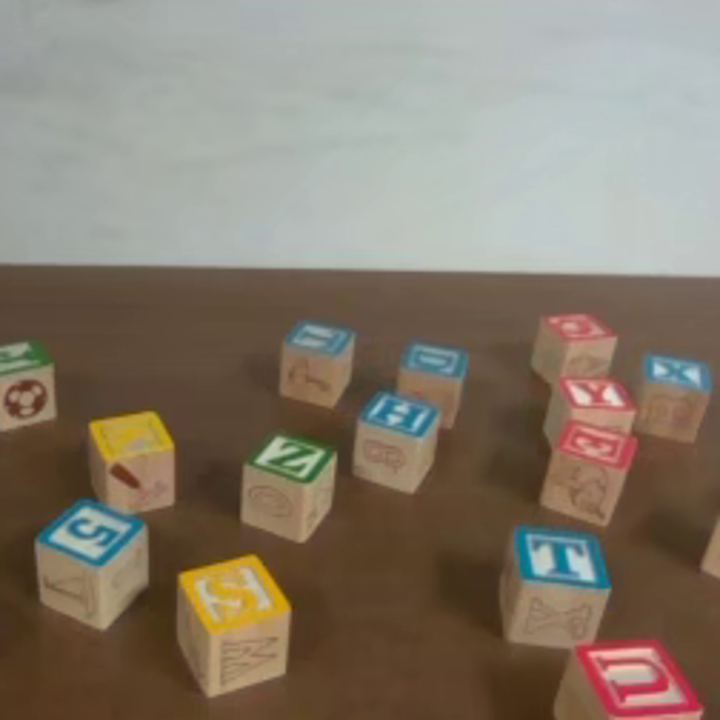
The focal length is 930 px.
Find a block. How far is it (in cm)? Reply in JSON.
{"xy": [630, 710], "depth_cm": 27.5}
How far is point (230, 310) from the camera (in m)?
0.572
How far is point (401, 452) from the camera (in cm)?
40.7
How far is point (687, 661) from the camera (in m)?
0.335
